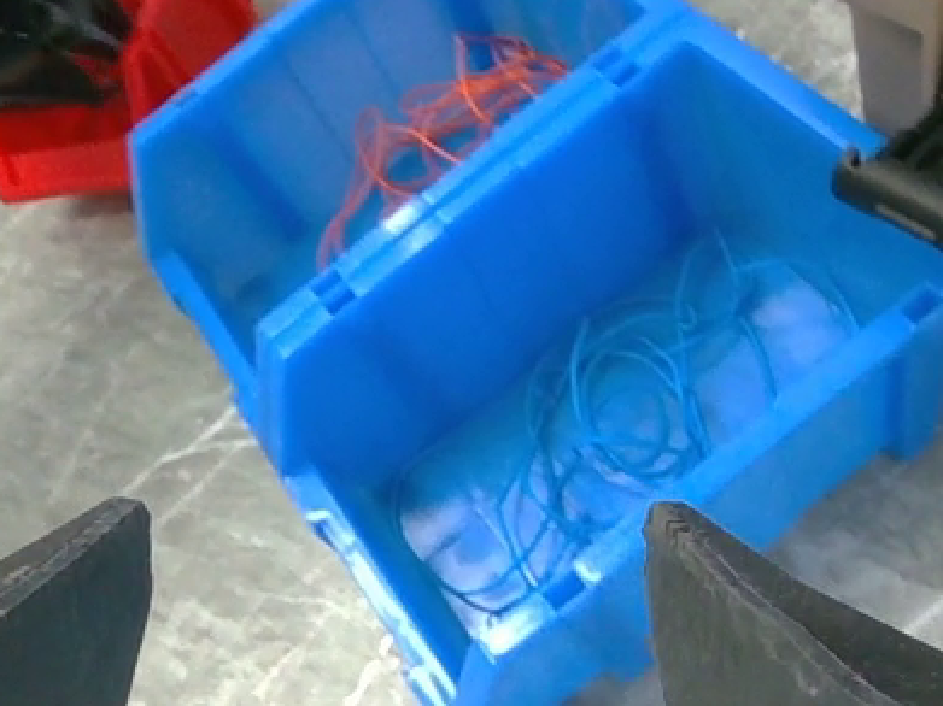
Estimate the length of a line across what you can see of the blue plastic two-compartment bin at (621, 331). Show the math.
Physical span ≈ 24.6 cm
Opposite edges: (285, 481), (795, 80)
Apparent span = √((795 - 285)² + (481 - 80)²) = 649 px
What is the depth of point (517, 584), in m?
0.432
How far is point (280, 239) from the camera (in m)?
0.550
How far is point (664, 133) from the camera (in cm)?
41.5
